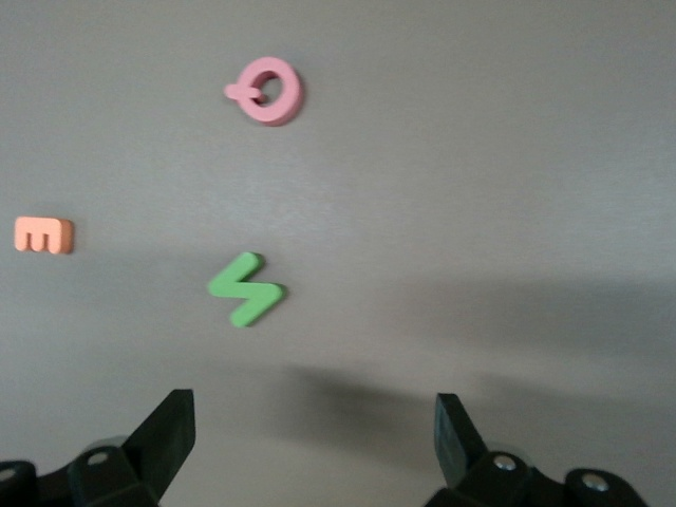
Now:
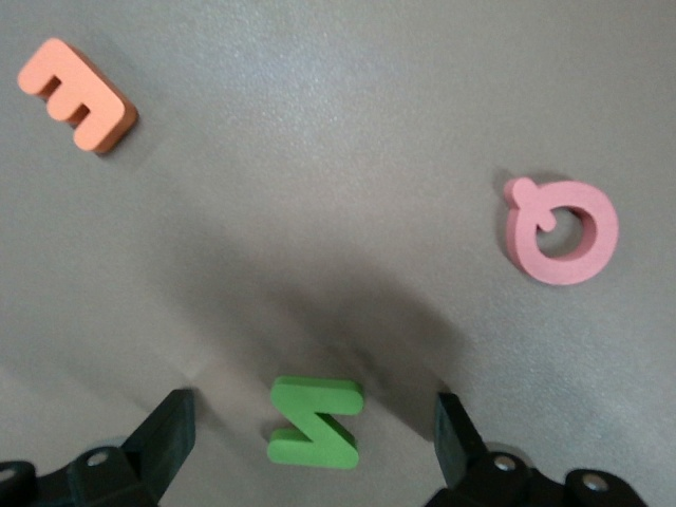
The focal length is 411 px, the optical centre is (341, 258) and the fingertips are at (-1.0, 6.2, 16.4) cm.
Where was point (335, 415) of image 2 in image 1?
[249, 275]
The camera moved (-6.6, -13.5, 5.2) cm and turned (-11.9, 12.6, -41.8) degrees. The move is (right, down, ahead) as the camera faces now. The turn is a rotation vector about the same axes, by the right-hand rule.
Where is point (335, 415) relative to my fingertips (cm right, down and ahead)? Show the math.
In image 1: (249, 275)
Lens distortion: small
Without the rotation = (249, 275) rotated by (11.9, -12.6, 41.8) degrees = (197, 87)
Disparity in y = 87 - 415 = -328 px
Pixels from centre = 87 - 258 = -171 px
Depth = (focal length * move down - pixels from centre * move ahead) / disparity = (411 * (-13.5) - (-171) * 5.2) / (-328) = (-5548.5 - (-889.2)) / (-328) = -4659.3 / (-328) = 14.2 cm
Right of the camera = (x - centre x) * depth / focal length = (335 - 341) * 14.2 / 411 = -0.2 cm
Down from the camera = (y - centre y) * depth / focal length = (415 - 258) * 14.2 / 411 = 5.4 cm
From the fingertips = (right, down, depth) - fingertips = (-0.2, 5.4, 14.2) - (-1.0, 6.2, 16.4) = (0.8, -0.8, -2.2) cm
Is that point where the fingertips would close? yes
